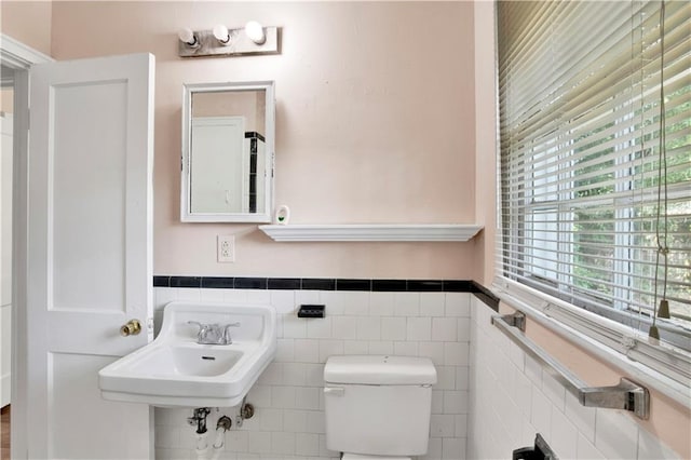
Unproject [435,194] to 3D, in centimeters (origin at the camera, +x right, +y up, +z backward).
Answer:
(40, 16, -146)

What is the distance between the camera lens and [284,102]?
1.52 meters

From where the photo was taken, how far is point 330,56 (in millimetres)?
1504

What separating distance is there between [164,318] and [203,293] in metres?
0.21

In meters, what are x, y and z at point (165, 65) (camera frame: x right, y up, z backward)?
(-0.86, 0.79, -1.58)

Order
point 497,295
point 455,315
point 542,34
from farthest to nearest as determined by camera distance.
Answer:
point 455,315 → point 497,295 → point 542,34

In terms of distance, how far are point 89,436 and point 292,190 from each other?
1.45 meters

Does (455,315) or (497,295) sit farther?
(455,315)

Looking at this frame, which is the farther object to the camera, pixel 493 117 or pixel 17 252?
pixel 17 252

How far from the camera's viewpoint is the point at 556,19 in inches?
31.2

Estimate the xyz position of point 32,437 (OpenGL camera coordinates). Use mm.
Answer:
(-1439, -957, -1518)

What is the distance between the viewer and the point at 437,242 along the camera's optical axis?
146 cm

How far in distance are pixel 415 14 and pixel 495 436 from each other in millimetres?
1723

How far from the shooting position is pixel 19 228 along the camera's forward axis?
159 centimetres

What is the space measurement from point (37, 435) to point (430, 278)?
6.37 ft

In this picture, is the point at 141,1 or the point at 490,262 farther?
the point at 141,1

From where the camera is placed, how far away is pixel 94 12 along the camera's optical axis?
64.2 inches

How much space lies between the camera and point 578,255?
27.6 inches

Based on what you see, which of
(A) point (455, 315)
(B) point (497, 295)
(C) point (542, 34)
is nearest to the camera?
(C) point (542, 34)

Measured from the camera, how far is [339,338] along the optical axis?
148 centimetres

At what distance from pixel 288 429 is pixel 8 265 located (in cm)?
244

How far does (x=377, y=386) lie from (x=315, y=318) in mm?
382

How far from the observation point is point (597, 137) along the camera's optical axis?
646 millimetres
